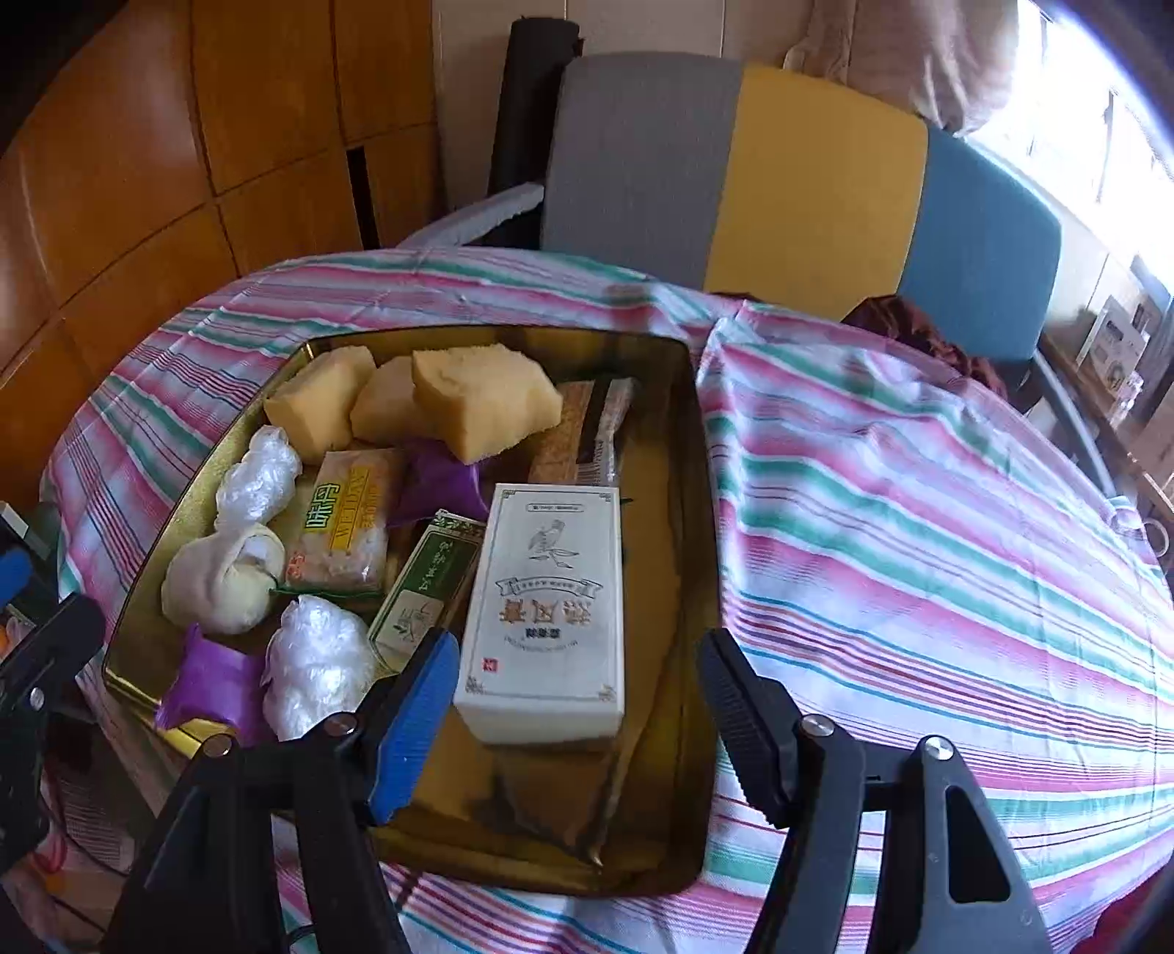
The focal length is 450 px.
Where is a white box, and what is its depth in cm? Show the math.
Pixel: (551, 610)
Endpoints: (467, 614), (624, 615)
Size in the image = sqrt((624 - 467)^2 + (615 - 614)^2) = 157 px
Physical size ≈ 5.2 cm
Distance from the camera = focal length * physical size / size in the image = 450 * 5.2 / 157 = 14.9 cm
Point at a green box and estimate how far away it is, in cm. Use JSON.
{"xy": [423, 595], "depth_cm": 17.3}
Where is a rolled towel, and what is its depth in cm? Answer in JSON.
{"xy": [221, 577], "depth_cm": 16.0}
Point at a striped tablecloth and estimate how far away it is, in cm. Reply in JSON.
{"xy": [918, 514], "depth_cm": 25.1}
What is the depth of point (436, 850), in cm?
13.4
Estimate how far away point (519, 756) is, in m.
0.167
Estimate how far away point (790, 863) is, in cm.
4.3
